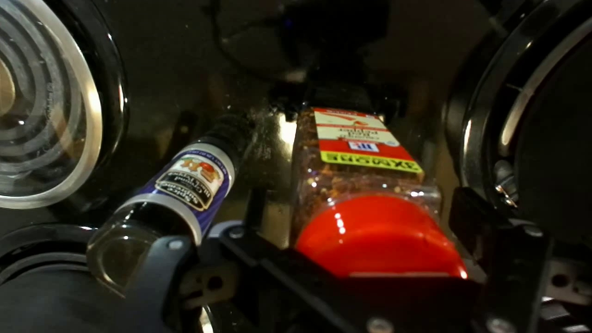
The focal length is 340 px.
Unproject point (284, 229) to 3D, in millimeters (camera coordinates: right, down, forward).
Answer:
(-11, 51, 280)

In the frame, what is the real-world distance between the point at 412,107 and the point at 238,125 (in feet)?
0.41

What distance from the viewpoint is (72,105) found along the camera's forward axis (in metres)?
0.23

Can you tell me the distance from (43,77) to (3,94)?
1.35 inches

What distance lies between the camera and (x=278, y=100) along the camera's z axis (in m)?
0.24

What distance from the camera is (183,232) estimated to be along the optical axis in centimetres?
16.5

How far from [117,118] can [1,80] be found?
7.3cm

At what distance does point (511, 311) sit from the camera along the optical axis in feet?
0.24

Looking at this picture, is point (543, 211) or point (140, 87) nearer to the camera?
point (543, 211)

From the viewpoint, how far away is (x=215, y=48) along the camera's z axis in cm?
22.6

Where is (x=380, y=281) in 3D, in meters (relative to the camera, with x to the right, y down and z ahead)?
(0.022, 0.031, 0.093)

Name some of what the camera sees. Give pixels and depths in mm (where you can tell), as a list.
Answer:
- glass lid (41, 115)
- pepper bottle (185, 185): 190 mm
- black stove (161, 92): 239 mm
- jar (363, 182)

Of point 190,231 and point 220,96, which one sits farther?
point 220,96

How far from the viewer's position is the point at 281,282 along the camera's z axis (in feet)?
0.28

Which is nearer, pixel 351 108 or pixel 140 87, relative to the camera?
pixel 351 108

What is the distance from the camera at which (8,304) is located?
240 millimetres

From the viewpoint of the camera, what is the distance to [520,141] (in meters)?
0.22

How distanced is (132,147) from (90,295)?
0.389ft
